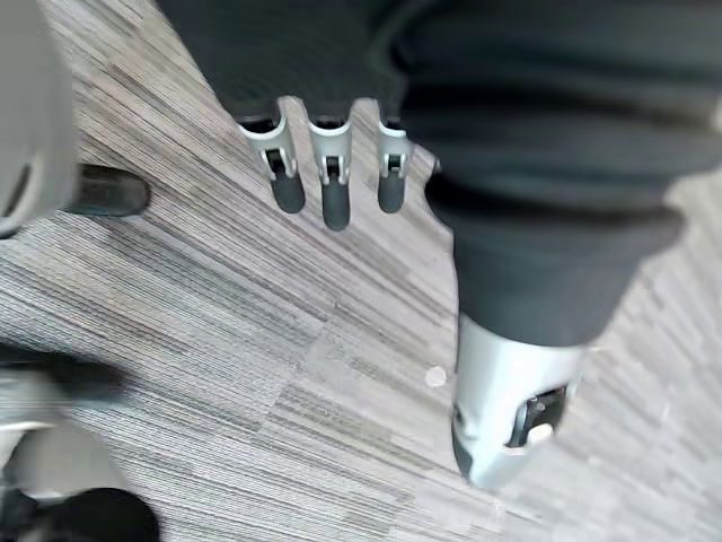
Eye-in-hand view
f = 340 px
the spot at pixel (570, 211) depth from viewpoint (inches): 2.3
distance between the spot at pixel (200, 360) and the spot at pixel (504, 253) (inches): 22.7
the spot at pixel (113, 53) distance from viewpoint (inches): 18.3
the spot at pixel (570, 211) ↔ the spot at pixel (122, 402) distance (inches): 24.7
